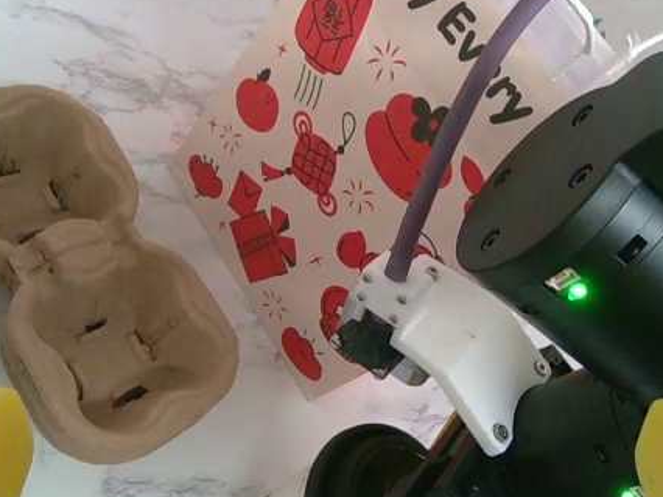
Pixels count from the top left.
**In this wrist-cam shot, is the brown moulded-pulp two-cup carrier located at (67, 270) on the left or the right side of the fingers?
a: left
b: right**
a

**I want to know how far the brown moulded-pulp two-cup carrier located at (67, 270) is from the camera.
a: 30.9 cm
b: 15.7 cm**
a

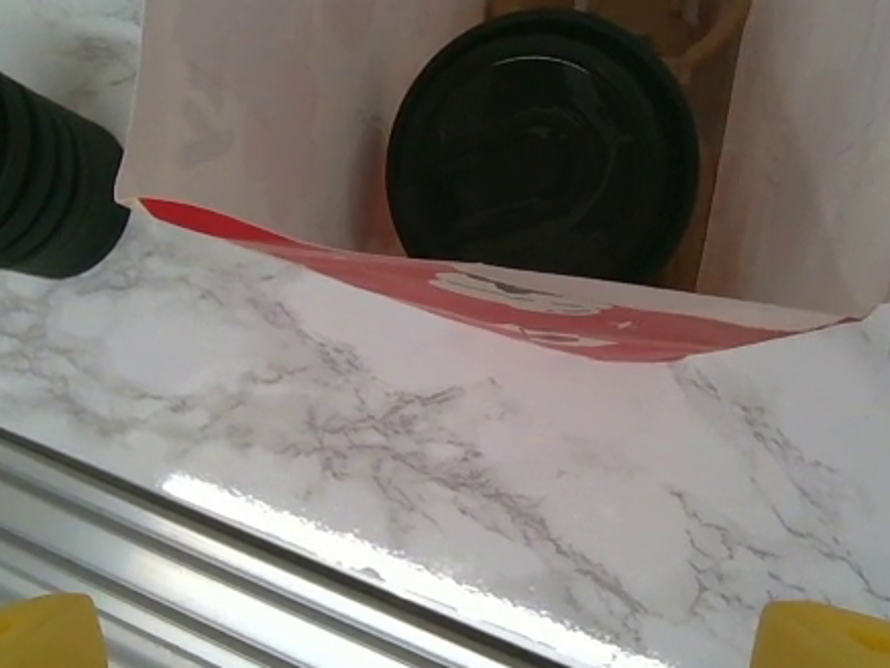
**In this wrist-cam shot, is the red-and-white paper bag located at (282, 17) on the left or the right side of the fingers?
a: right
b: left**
b

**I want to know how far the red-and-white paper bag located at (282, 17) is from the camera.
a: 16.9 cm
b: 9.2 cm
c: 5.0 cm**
a

